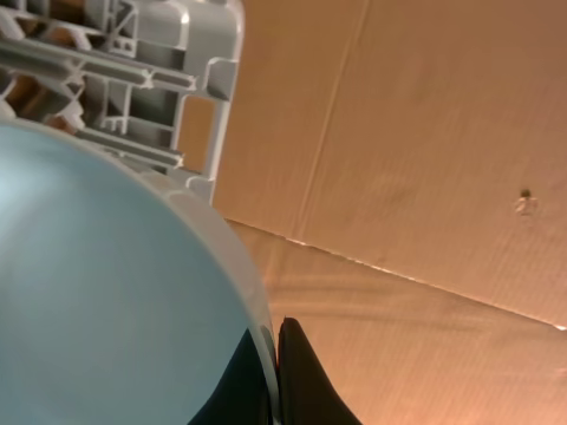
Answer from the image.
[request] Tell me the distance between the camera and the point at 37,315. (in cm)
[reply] 12.8
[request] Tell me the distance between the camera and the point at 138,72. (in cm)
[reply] 19.2
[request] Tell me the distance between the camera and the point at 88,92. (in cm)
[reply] 26.6
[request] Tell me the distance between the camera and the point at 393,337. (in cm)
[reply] 43.1
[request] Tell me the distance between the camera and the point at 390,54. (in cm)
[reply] 36.0
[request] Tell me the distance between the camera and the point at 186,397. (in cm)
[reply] 12.8
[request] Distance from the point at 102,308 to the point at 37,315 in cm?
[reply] 2.5
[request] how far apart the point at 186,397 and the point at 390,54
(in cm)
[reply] 33.8
